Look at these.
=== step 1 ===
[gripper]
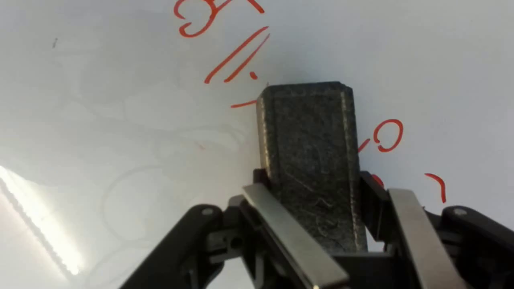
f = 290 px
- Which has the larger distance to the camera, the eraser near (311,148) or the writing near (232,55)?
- The writing
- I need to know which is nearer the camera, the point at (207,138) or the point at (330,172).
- The point at (330,172)
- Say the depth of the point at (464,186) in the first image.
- About 20.7 cm
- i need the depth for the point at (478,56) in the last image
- About 20.9 cm
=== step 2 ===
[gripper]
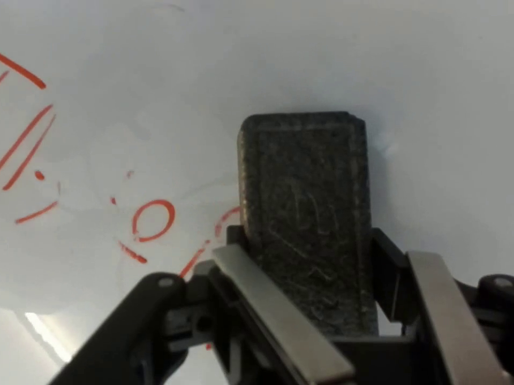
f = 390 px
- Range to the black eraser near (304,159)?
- About 15.4 cm
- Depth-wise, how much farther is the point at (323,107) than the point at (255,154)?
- About 3.0 cm
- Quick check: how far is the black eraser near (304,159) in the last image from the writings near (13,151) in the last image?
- About 13.9 cm
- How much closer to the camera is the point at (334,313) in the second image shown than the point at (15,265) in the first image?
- 3.1 cm
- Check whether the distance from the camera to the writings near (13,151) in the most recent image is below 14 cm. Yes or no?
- No
